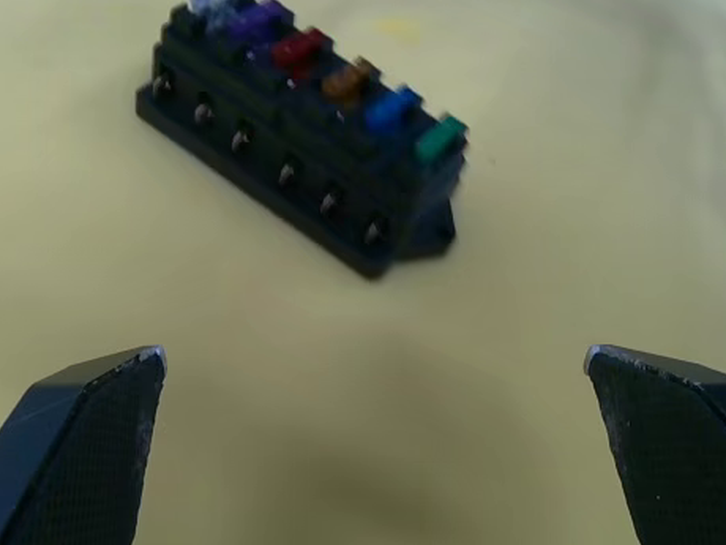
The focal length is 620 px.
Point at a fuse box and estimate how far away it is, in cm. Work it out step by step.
Pixel: (295, 139)
Edges: (161, 32), (453, 225)
Apparent span = sqrt((453 - 161)^2 + (225 - 32)^2) = 350 px
Real span: about 10.8 cm
Distance from the camera = focal length * real span / apparent span = 620 * 10.8 / 350 = 19.1 cm
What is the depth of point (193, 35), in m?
0.183
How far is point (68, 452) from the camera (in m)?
0.066
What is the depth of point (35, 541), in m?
0.060
